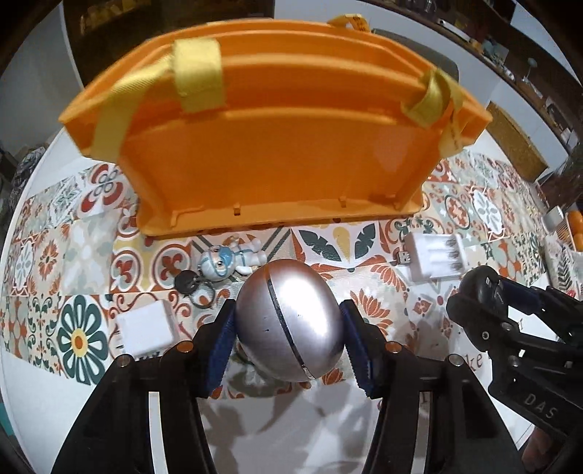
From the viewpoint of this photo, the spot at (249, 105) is 9.3 centimeters away.
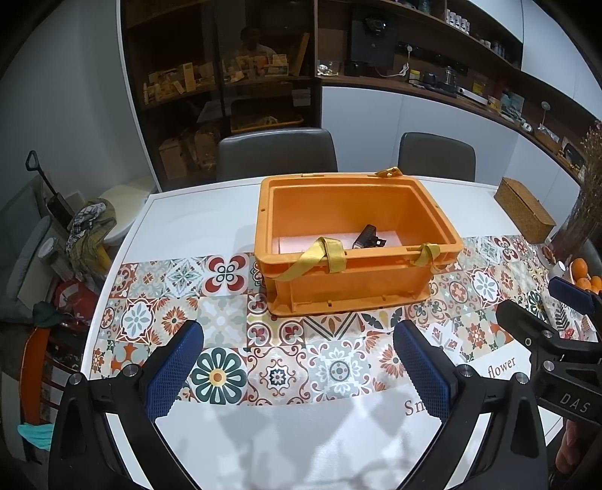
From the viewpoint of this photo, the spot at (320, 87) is 76.9 centimeters away.
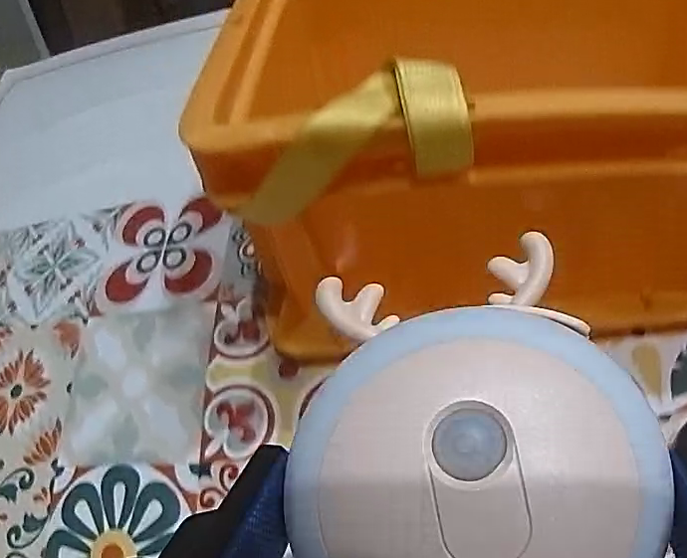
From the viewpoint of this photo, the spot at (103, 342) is 35.5 centimeters away.
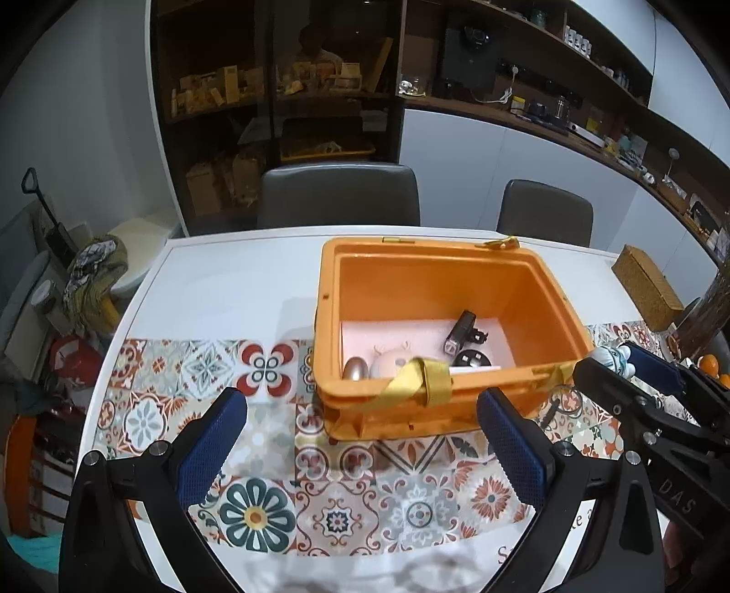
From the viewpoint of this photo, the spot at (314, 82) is 75.6 centimeters away.
